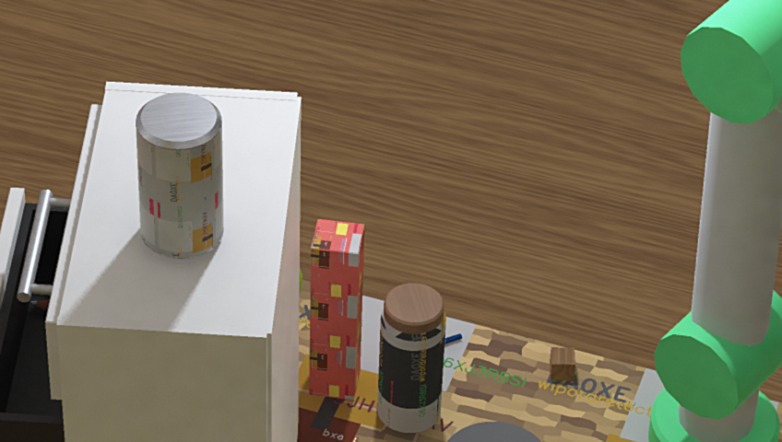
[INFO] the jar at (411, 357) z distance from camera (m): 2.55
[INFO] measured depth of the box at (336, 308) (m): 2.58
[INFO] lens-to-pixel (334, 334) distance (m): 2.60
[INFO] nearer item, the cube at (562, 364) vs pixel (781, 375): cube at (562, 364)
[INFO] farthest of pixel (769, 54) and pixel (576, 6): pixel (576, 6)
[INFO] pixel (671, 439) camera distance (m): 2.58
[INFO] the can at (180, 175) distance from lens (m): 2.13
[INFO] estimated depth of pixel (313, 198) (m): 3.77
